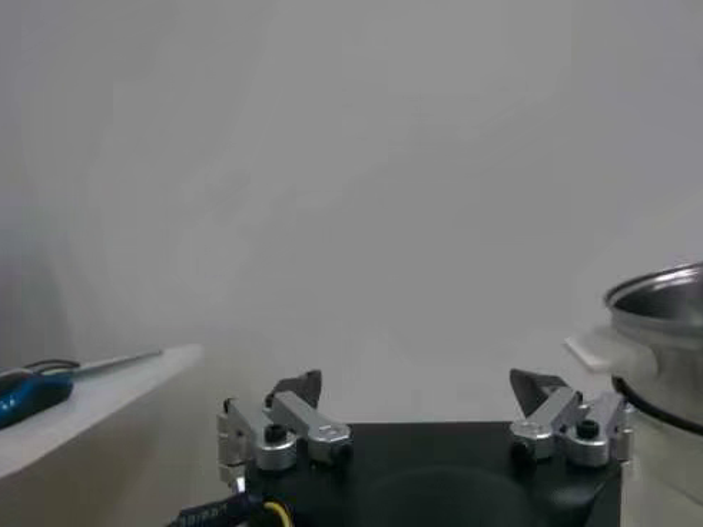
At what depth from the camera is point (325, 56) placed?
0.678 m

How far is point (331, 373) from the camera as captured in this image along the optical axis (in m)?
0.700

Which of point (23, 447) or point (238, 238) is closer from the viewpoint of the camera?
point (23, 447)

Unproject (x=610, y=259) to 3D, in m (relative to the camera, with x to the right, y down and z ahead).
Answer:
(0.360, -0.005, 0.623)

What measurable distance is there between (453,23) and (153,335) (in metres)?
0.634

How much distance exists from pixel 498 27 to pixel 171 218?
0.546 meters

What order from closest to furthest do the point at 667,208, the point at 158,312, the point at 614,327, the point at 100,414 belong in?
the point at 614,327, the point at 100,414, the point at 667,208, the point at 158,312

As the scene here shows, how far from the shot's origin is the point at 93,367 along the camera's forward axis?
1.922 ft

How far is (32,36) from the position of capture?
2.492 ft

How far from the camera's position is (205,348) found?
732 mm

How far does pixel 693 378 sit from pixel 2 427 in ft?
1.686

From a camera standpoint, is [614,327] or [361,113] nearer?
[614,327]

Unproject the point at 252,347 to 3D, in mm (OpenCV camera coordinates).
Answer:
(-146, 126, 719)

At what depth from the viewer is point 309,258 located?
2.285 feet

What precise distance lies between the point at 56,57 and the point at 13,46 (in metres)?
0.072

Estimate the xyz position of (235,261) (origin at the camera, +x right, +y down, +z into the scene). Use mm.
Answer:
(-170, -3, 716)

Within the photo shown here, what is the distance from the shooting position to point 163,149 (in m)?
0.728

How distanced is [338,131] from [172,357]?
1.232ft

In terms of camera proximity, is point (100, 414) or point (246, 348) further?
point (246, 348)

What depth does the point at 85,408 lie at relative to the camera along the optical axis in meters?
0.424

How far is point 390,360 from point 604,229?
0.354 meters

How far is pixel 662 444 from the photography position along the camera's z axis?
11.80 inches

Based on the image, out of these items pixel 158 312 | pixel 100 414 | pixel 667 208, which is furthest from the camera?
pixel 158 312
